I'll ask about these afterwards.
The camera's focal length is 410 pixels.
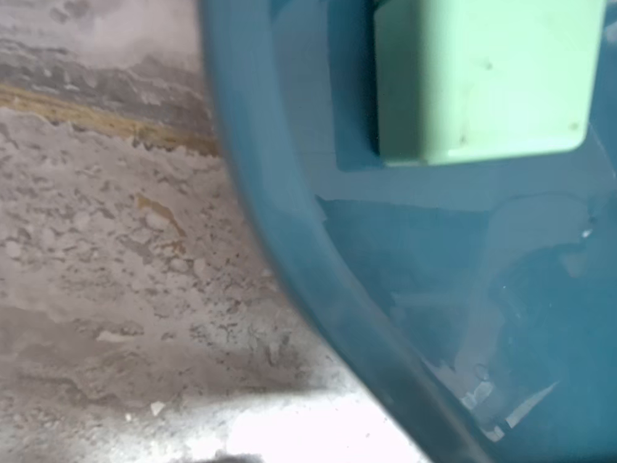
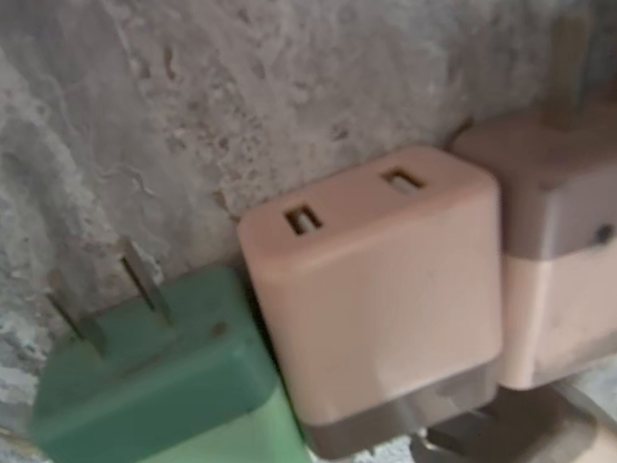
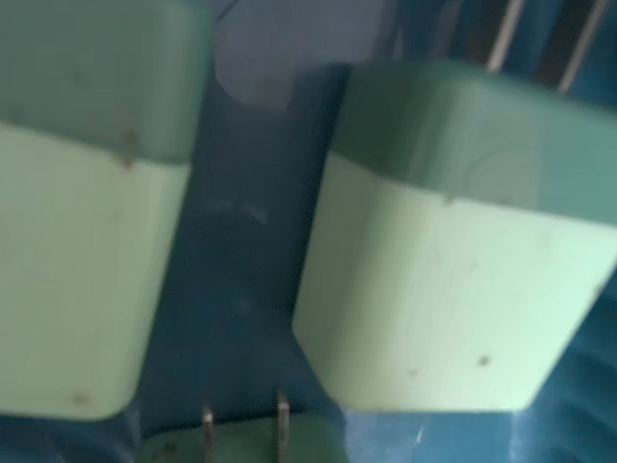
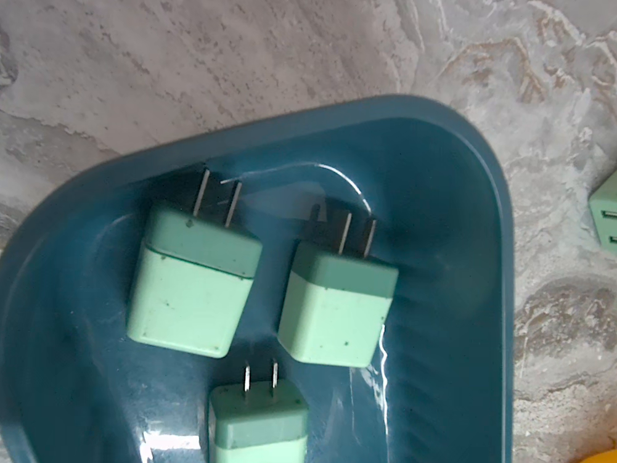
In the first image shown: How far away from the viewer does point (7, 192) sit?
0.085 m
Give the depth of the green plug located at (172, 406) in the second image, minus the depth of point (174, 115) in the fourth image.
-0.097 m
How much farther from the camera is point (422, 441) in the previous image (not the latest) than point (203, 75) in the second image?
0.037 m
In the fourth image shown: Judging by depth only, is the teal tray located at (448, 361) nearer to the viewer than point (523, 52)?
yes
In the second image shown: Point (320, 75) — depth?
0.076 m
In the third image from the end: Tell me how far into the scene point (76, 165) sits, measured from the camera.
0.069 m
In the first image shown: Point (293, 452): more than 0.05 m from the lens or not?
yes
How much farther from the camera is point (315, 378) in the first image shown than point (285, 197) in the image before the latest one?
0.040 m
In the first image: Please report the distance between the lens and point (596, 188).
0.128 m
